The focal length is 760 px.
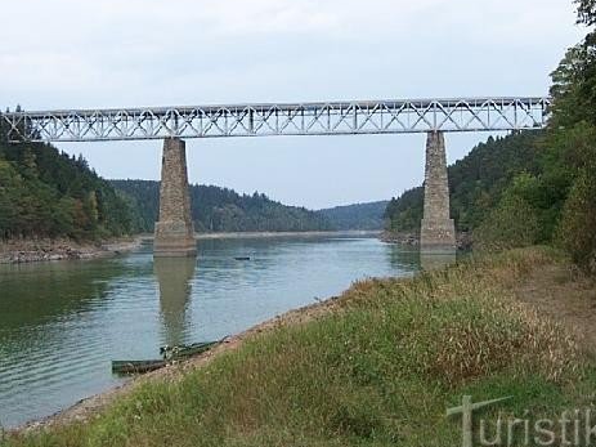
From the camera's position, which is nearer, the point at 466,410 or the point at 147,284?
the point at 466,410

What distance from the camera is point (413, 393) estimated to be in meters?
8.97

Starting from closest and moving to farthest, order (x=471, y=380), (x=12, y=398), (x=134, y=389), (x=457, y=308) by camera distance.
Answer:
(x=471, y=380) < (x=457, y=308) < (x=134, y=389) < (x=12, y=398)

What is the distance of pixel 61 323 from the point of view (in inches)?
1288

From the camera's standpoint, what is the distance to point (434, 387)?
9.23 meters

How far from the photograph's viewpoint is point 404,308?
40.3ft

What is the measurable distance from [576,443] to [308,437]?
256cm

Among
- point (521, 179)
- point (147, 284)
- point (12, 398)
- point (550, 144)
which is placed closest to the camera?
point (12, 398)

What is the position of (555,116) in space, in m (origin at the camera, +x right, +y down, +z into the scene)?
(14.11, -5.86, 41.63)

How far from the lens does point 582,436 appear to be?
7206 millimetres

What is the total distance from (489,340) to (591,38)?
385 inches

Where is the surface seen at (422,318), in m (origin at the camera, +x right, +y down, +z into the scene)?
(1.83, 1.40, 11.23)

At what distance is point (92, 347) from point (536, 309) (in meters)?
18.2

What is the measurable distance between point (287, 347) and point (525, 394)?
149 inches

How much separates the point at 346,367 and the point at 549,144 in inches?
1225

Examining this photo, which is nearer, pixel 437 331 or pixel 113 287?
pixel 437 331

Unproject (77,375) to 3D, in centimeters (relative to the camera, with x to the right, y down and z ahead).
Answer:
(-641, 442, 2230)

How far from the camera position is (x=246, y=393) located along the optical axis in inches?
355

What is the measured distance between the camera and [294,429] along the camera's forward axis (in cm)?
793

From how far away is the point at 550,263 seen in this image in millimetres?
25557

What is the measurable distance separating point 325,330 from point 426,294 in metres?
3.28

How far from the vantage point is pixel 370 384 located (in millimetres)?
9424

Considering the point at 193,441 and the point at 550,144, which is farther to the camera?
the point at 550,144
